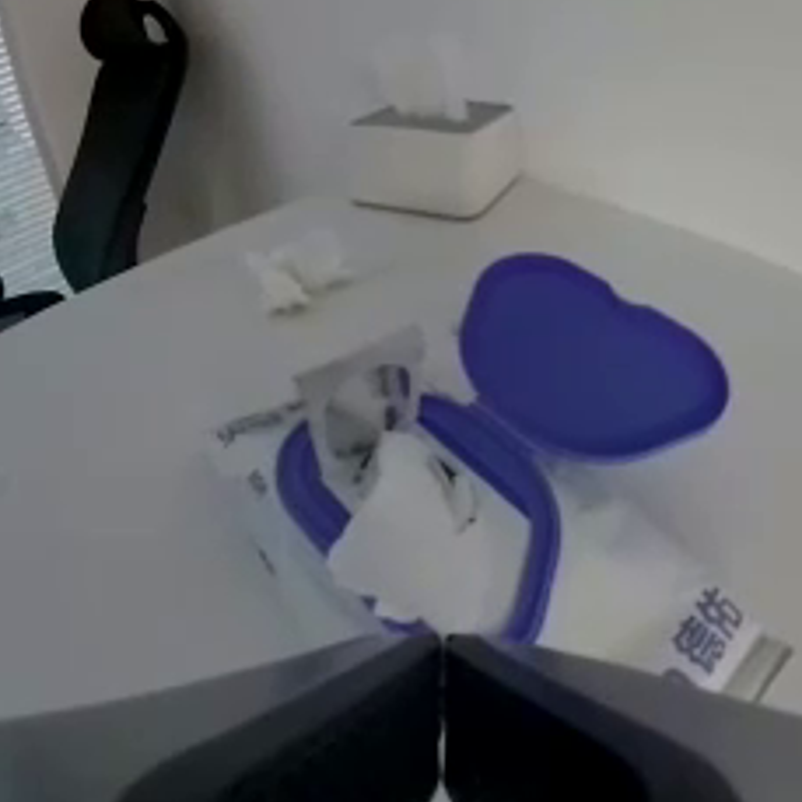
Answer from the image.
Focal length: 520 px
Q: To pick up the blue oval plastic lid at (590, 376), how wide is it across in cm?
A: about 9.5 cm
